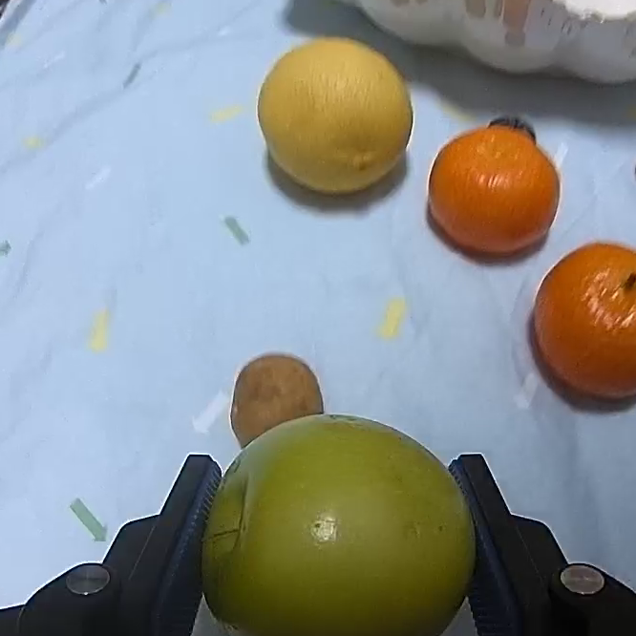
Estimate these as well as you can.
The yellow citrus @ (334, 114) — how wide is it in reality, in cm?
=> 5.2 centimetres
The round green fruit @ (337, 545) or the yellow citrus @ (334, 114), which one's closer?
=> The round green fruit
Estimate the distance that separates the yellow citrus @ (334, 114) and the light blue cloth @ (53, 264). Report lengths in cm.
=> 11.8 centimetres
